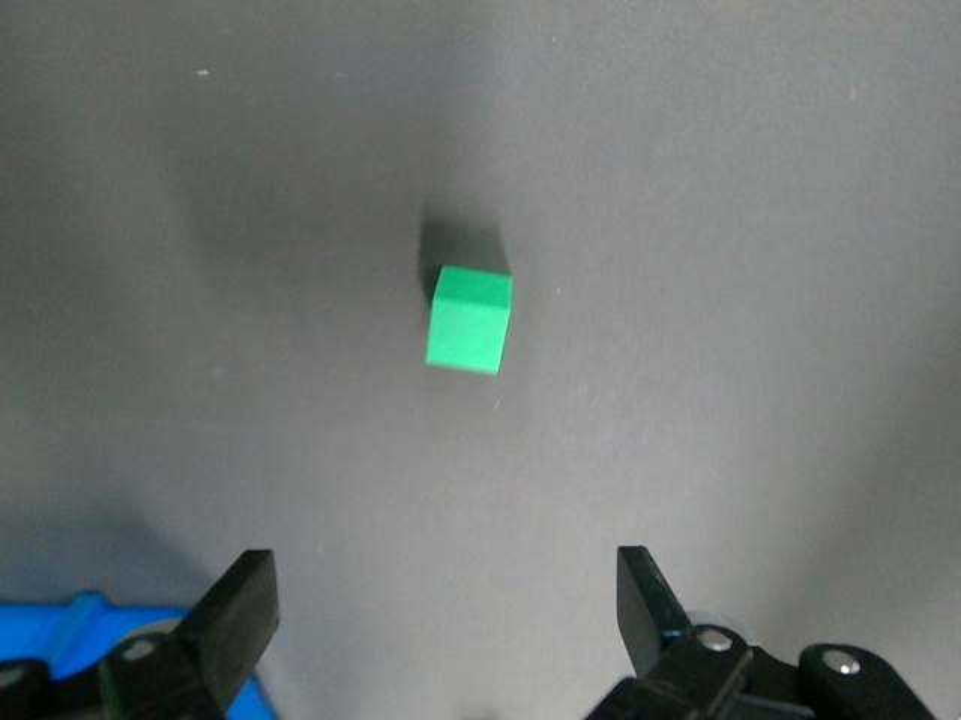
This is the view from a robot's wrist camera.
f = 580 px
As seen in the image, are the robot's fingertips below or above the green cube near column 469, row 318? below
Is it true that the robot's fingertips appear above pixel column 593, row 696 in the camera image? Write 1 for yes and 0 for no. 1
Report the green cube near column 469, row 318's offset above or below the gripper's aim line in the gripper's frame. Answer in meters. up: 0.07 meters
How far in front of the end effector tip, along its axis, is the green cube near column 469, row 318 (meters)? 0.10 meters
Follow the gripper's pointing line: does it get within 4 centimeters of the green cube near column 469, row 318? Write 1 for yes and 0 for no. 0
